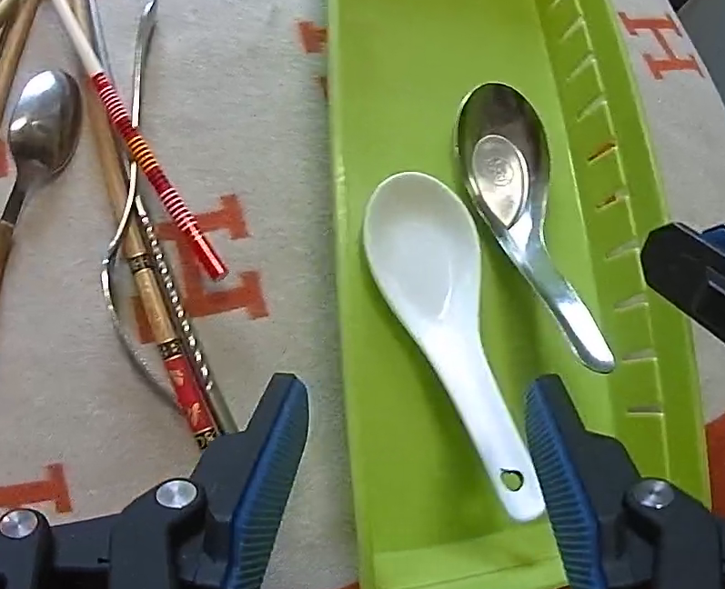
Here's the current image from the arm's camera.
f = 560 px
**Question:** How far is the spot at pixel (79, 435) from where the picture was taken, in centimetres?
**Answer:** Roughly 16.9 centimetres

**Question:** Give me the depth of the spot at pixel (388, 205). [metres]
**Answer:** Roughly 0.195 metres

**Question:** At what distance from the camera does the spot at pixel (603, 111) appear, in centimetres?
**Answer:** Roughly 20.2 centimetres

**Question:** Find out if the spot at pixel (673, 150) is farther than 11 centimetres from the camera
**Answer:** Yes

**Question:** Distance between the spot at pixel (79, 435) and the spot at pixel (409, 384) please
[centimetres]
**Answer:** Roughly 11.6 centimetres

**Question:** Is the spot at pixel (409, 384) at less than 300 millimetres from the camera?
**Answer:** Yes

